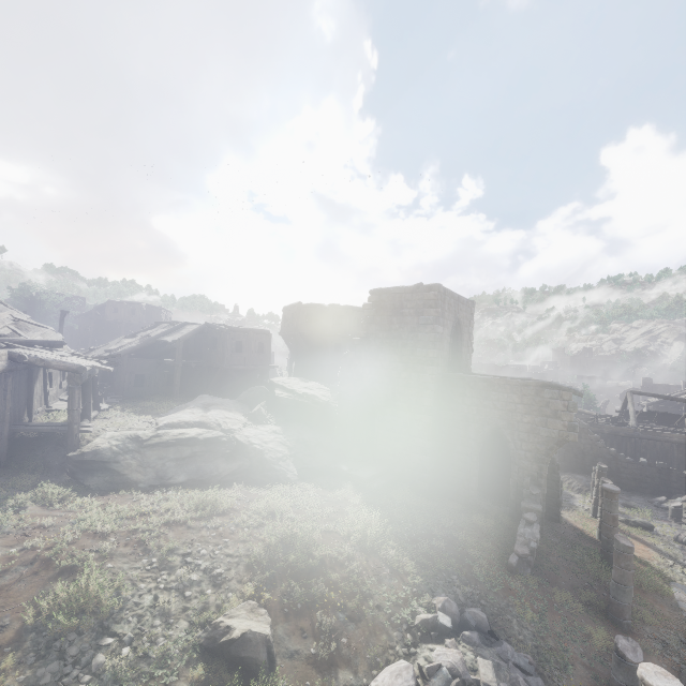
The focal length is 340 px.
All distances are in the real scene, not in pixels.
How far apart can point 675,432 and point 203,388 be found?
40.9m

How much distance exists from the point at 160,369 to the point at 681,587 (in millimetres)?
31004

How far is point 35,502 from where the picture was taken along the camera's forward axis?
34.7ft

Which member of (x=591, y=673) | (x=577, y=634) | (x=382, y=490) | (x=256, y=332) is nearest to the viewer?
(x=591, y=673)

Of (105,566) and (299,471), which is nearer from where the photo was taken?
(105,566)

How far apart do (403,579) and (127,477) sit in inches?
414

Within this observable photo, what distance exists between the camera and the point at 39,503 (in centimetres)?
1046

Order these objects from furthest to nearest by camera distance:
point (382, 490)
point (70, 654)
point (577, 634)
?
point (382, 490) → point (577, 634) → point (70, 654)

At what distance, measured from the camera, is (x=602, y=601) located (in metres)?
11.5

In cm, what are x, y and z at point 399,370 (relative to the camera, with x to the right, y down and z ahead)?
(302, 147, 1842)

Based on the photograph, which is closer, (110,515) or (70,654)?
(70,654)

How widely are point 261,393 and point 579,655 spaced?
62.0 ft

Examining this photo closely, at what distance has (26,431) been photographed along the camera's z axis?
43.5 ft

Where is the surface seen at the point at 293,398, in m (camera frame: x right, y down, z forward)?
(-3.07, 3.39, 21.09)

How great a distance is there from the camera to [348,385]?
20.4 metres

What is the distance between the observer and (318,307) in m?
34.8

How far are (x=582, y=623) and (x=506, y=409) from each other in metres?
7.86

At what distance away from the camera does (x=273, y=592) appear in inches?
346

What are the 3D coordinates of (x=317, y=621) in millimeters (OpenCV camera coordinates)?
(-605, 6684, 8242)

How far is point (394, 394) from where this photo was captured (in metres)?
18.5

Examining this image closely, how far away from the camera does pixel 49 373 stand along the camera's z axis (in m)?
18.4

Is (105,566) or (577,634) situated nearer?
(105,566)

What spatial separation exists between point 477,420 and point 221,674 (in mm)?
13833
